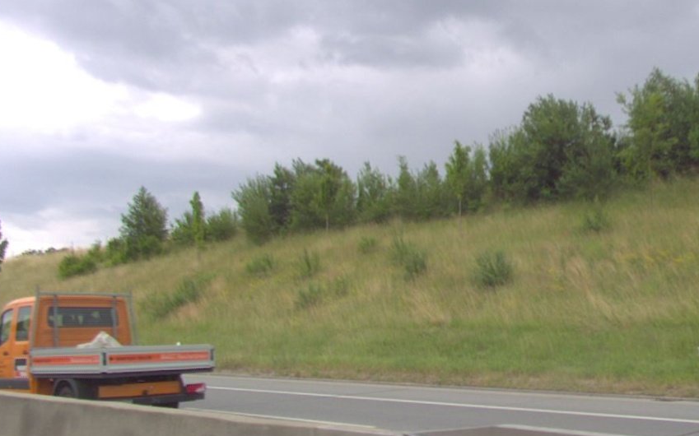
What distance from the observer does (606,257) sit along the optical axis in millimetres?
29756

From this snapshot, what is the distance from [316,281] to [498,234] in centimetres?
928

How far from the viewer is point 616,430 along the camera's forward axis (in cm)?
1226

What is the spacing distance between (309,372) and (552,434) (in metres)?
3.79

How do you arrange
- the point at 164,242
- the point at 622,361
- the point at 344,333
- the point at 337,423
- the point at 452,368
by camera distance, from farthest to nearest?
the point at 164,242
the point at 344,333
the point at 452,368
the point at 622,361
the point at 337,423

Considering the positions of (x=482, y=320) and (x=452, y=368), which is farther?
(x=482, y=320)

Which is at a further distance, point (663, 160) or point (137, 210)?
point (137, 210)

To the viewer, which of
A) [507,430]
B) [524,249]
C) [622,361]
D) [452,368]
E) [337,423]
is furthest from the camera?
[524,249]

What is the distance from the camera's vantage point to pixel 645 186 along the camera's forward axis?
37130 mm

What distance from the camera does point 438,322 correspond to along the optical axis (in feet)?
95.1

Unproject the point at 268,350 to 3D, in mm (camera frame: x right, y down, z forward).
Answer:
(-1337, 2194, 14166)

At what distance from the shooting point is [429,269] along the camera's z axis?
36.1m

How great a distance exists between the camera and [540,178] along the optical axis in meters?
41.2

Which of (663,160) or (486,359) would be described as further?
(663,160)

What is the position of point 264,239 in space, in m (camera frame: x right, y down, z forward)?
(-5.45, 1.47, 56.49)

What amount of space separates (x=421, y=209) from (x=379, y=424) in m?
33.7

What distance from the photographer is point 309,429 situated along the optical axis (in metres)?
13.7

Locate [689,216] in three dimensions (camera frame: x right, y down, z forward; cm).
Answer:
(1337, -17, 3098)

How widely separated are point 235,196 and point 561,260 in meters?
31.8

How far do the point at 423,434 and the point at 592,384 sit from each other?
30.7 ft

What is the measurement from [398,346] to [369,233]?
2120cm

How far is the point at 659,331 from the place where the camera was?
2191 cm

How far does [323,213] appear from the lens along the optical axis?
175 ft
